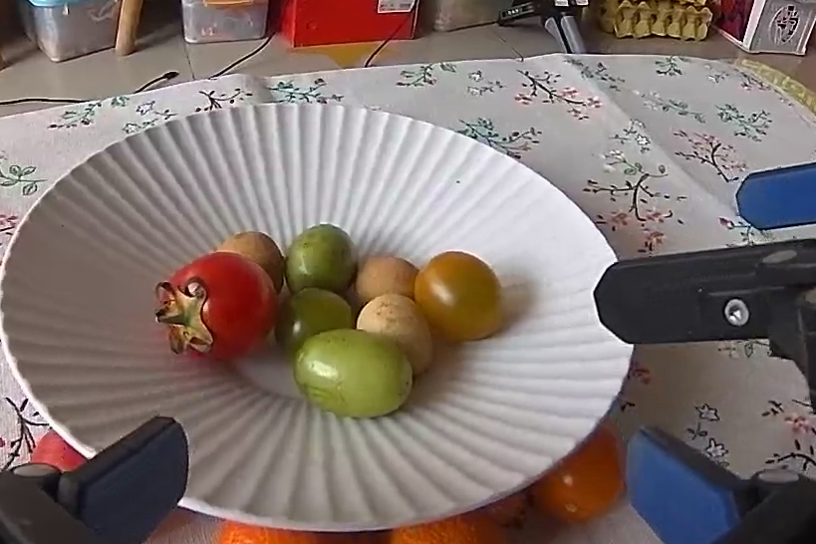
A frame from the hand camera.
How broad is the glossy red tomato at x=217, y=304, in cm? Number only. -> 3.6
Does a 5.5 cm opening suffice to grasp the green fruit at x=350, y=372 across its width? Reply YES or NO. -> YES
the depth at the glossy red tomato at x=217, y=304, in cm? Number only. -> 22.1
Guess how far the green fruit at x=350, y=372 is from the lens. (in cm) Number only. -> 21.6
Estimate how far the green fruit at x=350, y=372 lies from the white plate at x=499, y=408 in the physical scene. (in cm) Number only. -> 4.7
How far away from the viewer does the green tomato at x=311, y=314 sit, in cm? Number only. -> 24.0
